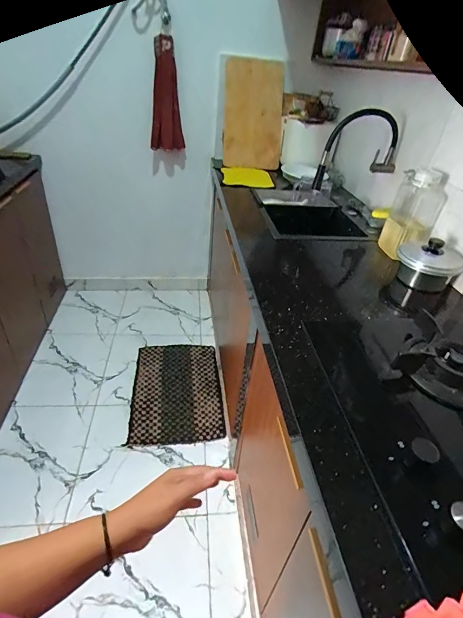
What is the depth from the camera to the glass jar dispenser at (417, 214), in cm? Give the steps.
Edges: (433, 168), (395, 260)
True span parallel to the image plane ~ 28.9 cm
Apparent span = sqrt((433 - 395)**2 + (260 - 168)**2) = 100 px
Focal length ~ 340 px
Distance = focal length * true span / apparent span = 340 * 28.9 / 100 = 98.3 cm
